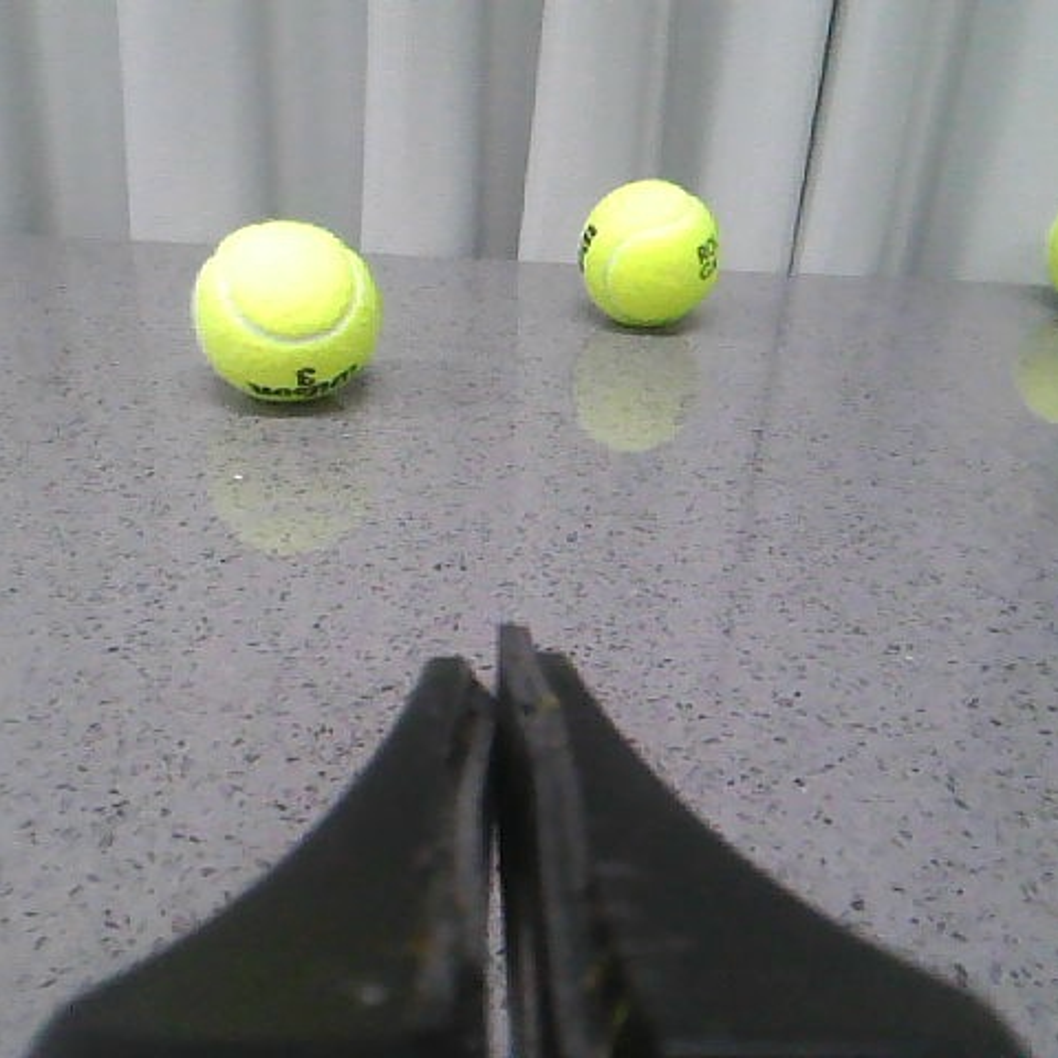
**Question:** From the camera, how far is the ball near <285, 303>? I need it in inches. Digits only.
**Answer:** 14.7

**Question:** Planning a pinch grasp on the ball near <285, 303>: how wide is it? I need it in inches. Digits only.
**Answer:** 2.6

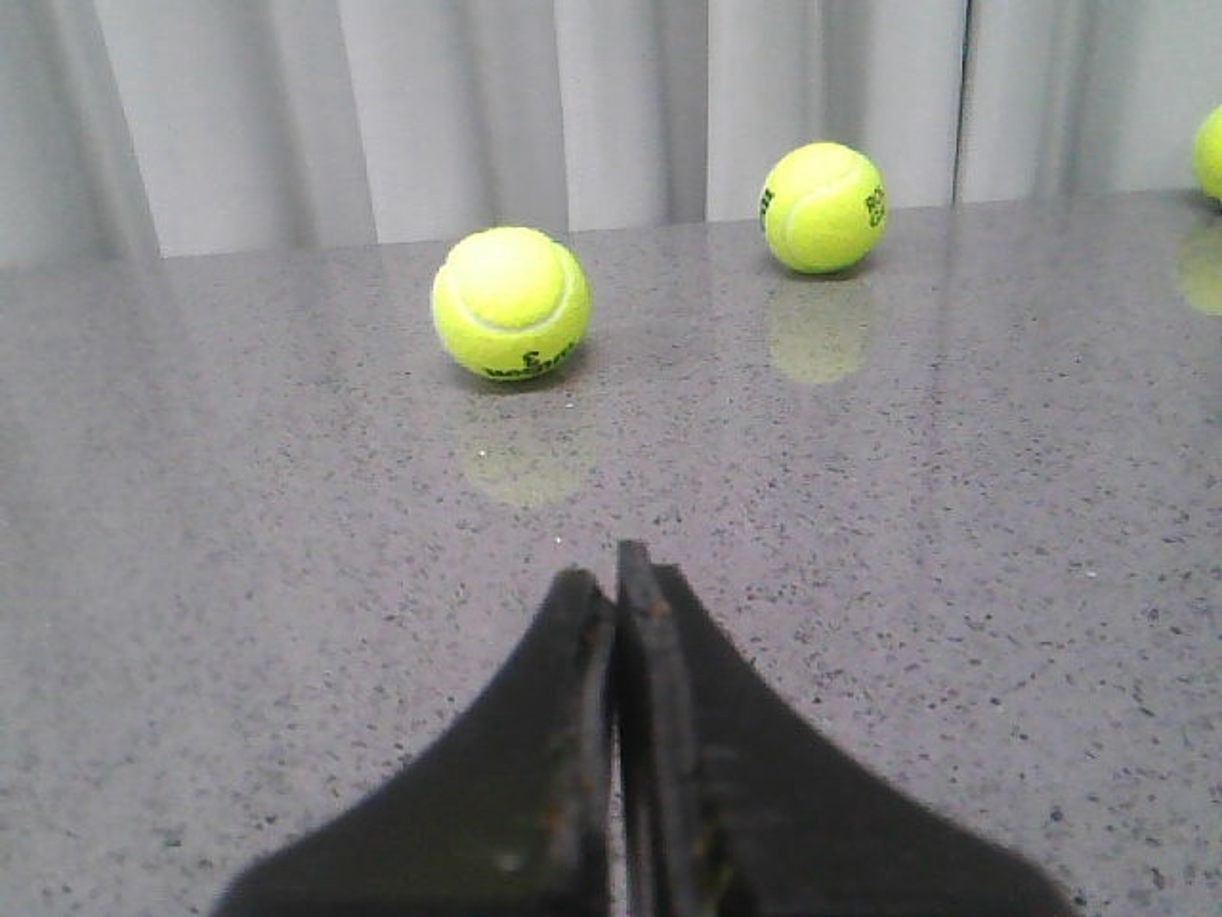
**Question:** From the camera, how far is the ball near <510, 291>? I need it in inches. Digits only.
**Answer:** 14.9

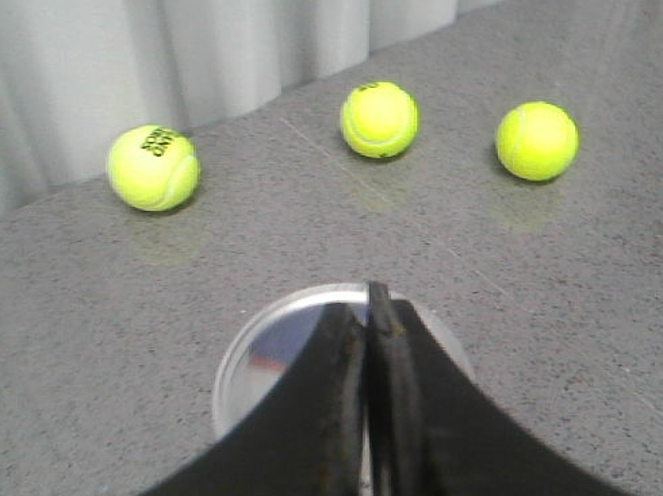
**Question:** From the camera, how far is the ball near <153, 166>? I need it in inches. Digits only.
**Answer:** 19.5

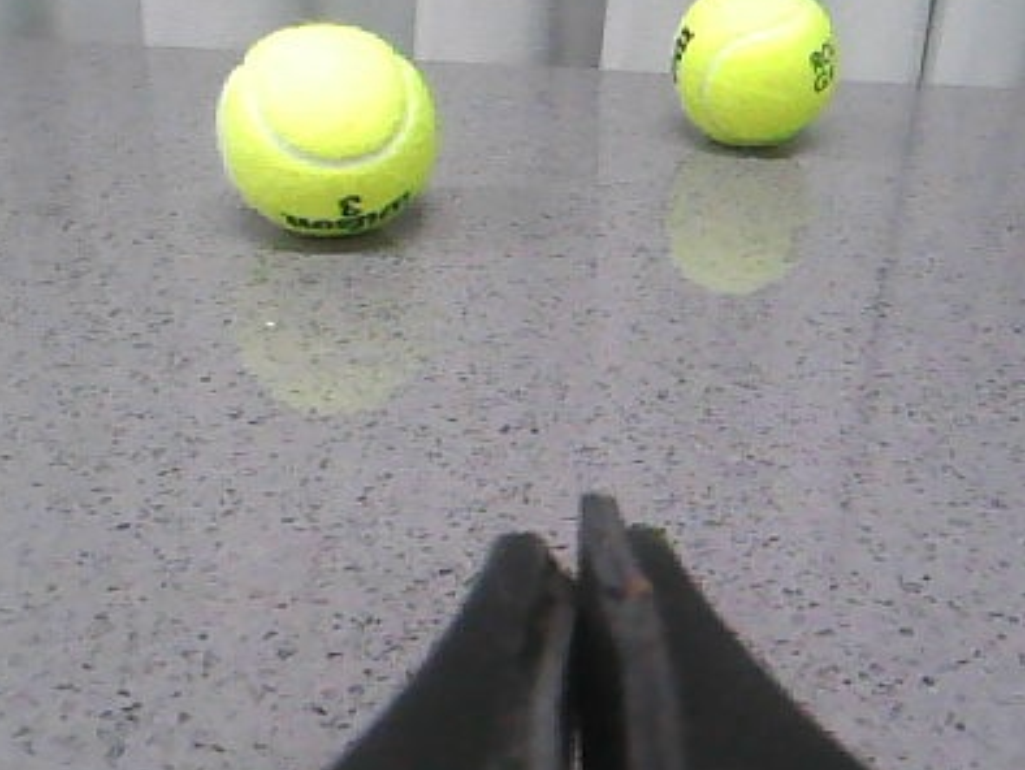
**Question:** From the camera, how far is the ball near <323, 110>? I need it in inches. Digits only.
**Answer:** 14.8

